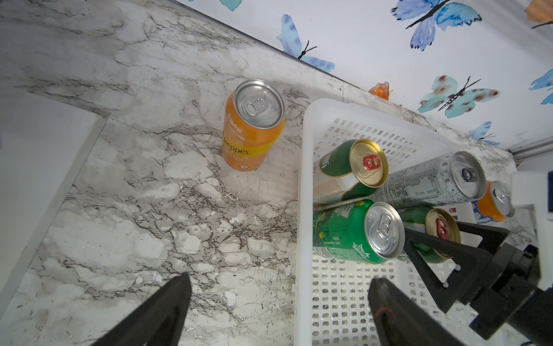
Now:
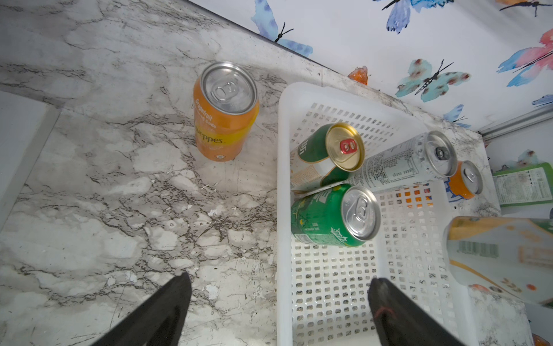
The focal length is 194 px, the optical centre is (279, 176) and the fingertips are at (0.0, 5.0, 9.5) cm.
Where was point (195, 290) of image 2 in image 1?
[214, 295]
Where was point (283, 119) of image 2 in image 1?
[307, 134]
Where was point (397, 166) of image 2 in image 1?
[419, 185]
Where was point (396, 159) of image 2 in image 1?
[419, 178]
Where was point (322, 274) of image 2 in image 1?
[339, 290]
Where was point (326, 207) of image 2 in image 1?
[348, 221]
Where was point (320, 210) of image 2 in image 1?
[342, 224]
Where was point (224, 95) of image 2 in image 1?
[254, 110]
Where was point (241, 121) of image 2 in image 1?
[268, 134]
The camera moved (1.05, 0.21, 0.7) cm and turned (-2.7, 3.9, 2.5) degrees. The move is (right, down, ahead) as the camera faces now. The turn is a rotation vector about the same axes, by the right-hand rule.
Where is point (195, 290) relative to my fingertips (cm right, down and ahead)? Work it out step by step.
Match in image 1: (214, 295)
Lens distortion: small
Corrected for the turn = (214, 295) rotated by (2.7, -3.9, -2.5) degrees = (206, 288)
Parallax in x = 206 - 195 = 11 px
Pixels from centre = 206 - 279 = -73 px
Depth = (focal length * move right - pixels from centre * move ahead) / parallax = (194 * 1.05 - (-73) * 0.7) / 11 = (203.7 - (-51.1)) / 11 = 254.8 / 11 = 23.2 cm
Right of the camera: about -10.1 cm
Down from the camera: about 12.8 cm
Offset = (right, down, depth) - fingertips = (-10.1, 12.8, 23.2) - (0.0, 5.0, 9.5) = (-10.1, 7.8, 13.7) cm
Is that point where the fingertips would close? no
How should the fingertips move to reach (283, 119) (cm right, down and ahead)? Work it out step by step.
Match in image 1: (307, 134)
Lens distortion: small
Corrected for the turn = (307, 134) rotated by (2.7, -3.9, -2.5) degrees = (292, 124)
Parallax in x = 292 - 283 = 9 px, too small to triangulate
Depth by eye: about 21.0 cm
Right of the camera: about 0.5 cm
Down from the camera: about -5.8 cm
Offset = (right, down, depth) - fingertips = (0.5, -5.8, 21.0) - (0.0, 5.0, 9.5) = (0.5, -10.8, 11.5) cm
Is that point where the fingertips would close? no
